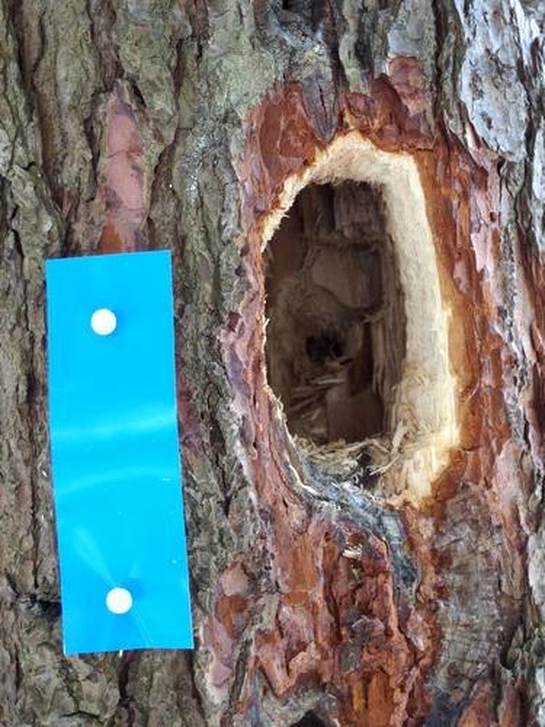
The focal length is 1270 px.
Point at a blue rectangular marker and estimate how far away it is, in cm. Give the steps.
Location: (116, 452)
Endpoints: (105, 255), (128, 647)
Size in pixels = sqrt((128 - 105)**2 + (647 - 255)**2) = 393 px
Real size ~ 13.8 cm
Depth = focal length * real size / size in pixels = 1270 * 13.8 / 393 = 44.6 cm
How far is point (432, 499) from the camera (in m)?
0.494
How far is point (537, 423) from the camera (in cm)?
49.9
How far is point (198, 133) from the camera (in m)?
0.452
